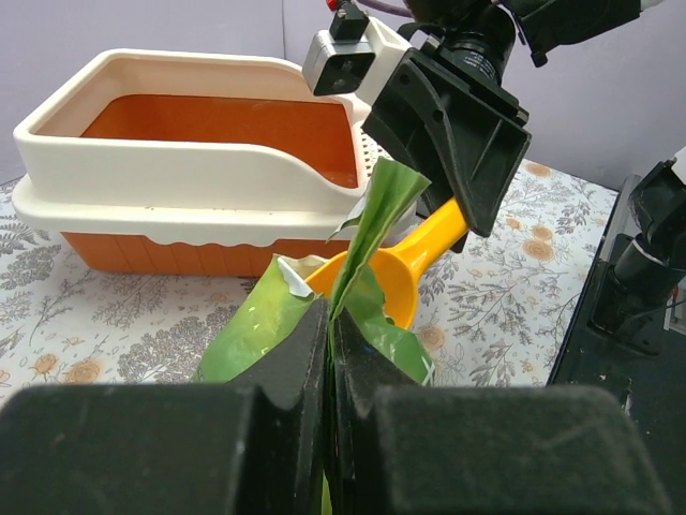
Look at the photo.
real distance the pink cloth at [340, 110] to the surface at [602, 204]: No pink cloth visible
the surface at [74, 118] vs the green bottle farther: No green bottle in this image
